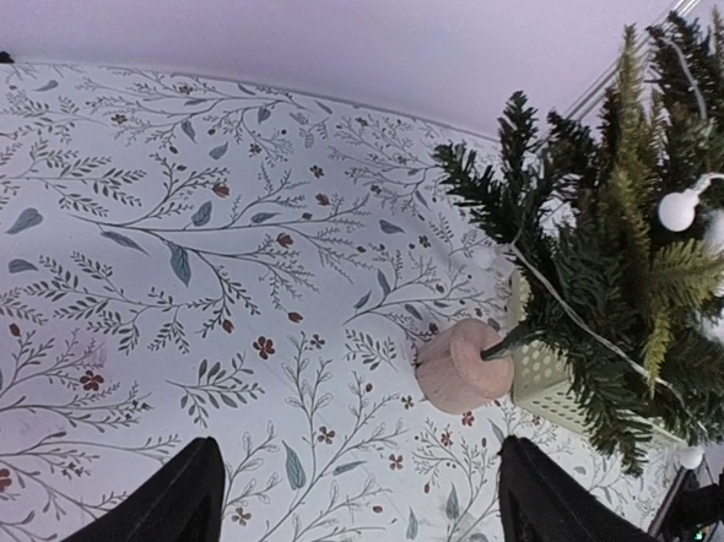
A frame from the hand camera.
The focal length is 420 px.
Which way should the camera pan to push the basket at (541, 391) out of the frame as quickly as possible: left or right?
left

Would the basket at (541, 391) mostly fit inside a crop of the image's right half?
yes

